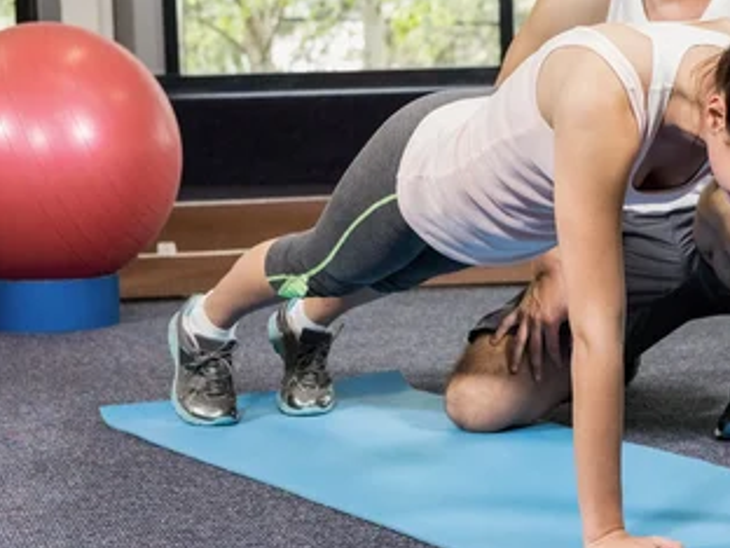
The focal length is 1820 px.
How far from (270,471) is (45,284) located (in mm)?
1812

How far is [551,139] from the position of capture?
2.32m

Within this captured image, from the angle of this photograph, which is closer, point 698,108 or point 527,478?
point 698,108

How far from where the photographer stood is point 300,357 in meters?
3.31

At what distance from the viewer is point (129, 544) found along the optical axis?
2.49 meters

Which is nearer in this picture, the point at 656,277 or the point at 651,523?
the point at 651,523

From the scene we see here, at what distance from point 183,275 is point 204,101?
1.60 m

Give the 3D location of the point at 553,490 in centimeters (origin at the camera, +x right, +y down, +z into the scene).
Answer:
(27, 31, 263)

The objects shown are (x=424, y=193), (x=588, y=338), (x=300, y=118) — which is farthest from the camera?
(x=300, y=118)

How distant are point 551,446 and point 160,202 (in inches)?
70.7

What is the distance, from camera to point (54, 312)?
14.9ft

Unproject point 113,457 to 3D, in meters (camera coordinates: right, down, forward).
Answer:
(-0.41, 0.30, 3.05)

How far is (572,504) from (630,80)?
0.66 metres

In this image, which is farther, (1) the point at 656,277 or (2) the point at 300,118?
(2) the point at 300,118

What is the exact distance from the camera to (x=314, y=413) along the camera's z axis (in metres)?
3.31

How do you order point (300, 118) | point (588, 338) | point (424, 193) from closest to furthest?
point (588, 338), point (424, 193), point (300, 118)

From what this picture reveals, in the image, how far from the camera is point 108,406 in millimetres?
3489

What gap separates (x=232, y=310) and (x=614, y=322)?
3.64ft

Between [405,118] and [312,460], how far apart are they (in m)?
0.58

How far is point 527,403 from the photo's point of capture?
3.06 m

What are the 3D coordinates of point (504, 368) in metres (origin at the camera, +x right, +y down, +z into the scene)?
(0.23, 0.16, 3.04)

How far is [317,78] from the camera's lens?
7386 mm

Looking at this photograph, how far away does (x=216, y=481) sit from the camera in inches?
112
